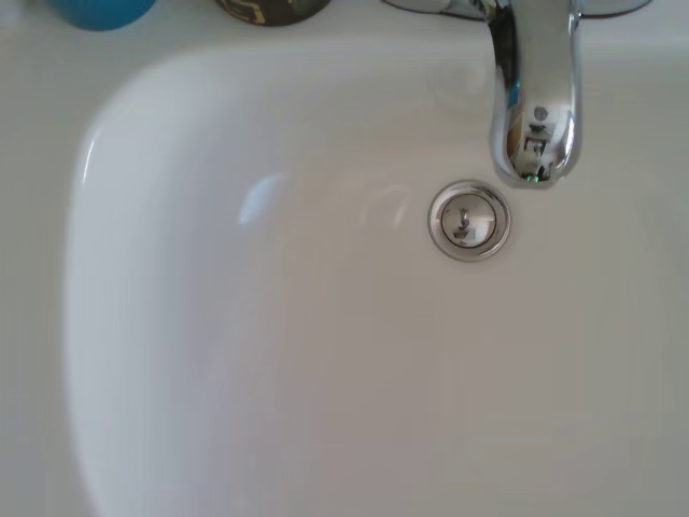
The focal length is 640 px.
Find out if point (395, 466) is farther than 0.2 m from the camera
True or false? True
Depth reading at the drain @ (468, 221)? 0.433 m.
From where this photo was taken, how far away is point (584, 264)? Point (584, 264) sits about 0.430 m away.
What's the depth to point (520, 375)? The camera is 0.426 m from point (520, 375).
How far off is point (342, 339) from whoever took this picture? Estimated at 0.430 m.
